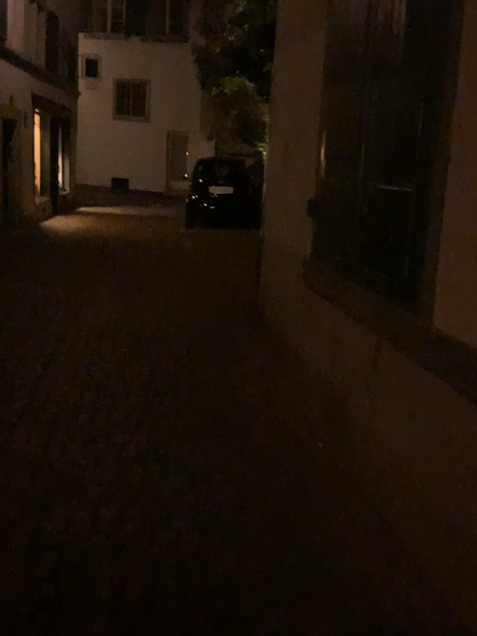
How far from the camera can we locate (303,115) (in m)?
4.11

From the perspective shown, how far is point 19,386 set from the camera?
4443mm

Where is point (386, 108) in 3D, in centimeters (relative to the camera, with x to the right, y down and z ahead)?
(61, -86, 286)

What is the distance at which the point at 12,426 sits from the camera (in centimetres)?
383

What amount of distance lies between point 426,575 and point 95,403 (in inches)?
92.0

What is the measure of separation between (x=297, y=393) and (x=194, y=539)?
1809 millimetres

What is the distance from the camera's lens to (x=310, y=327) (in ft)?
13.4

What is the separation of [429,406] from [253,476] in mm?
1099

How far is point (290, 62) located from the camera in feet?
13.6

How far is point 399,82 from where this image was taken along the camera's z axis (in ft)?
8.95

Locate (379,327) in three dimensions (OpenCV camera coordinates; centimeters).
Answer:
(60, 4, 298)

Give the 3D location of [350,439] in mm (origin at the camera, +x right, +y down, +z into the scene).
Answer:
(550, 600, 3488)

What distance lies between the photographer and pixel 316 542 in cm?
278

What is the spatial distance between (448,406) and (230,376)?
263 cm

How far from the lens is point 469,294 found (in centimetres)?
231

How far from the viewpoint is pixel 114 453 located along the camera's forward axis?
11.6ft

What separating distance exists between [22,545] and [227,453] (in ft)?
3.89
